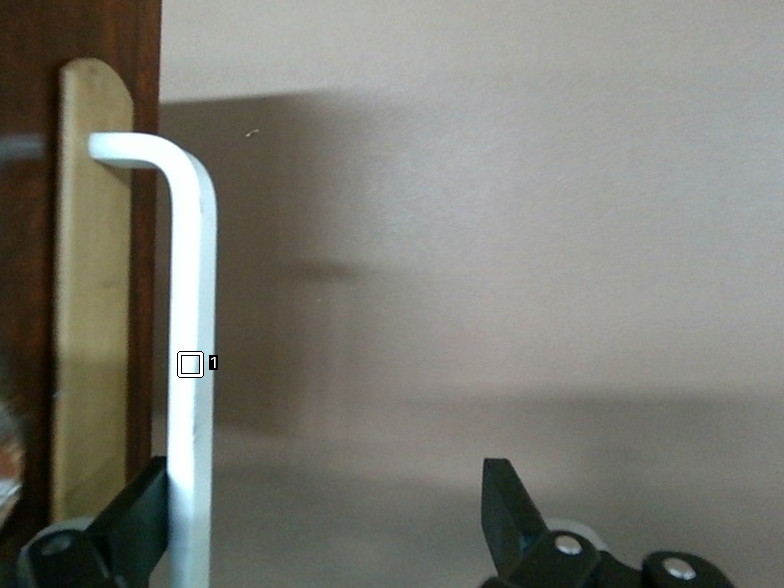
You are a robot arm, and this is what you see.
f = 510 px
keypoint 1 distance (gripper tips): 62 mm
